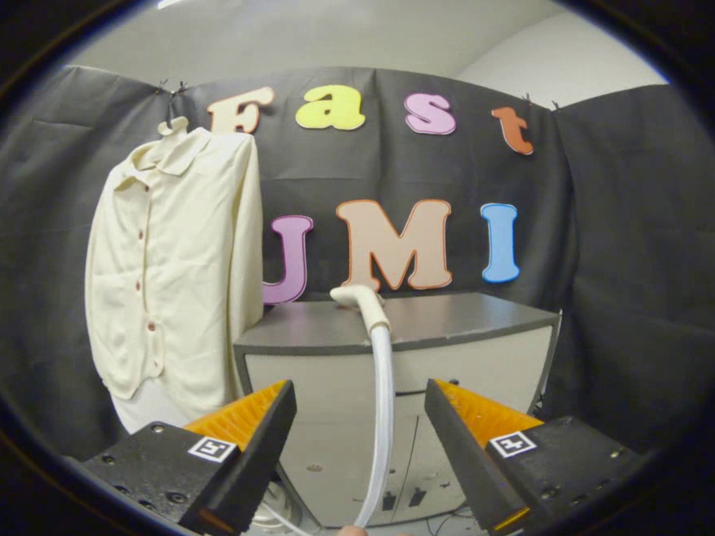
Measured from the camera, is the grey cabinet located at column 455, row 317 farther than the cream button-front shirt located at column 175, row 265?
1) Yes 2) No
1

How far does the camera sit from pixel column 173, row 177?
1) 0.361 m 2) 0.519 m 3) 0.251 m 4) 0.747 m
1

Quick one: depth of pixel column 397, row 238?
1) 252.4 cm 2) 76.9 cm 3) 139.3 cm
2

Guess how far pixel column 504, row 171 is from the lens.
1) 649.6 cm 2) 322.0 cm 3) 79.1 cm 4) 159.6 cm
3

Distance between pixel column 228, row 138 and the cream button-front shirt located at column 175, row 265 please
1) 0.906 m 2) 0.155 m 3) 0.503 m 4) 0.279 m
4

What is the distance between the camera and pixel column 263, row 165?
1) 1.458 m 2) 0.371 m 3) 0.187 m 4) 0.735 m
4

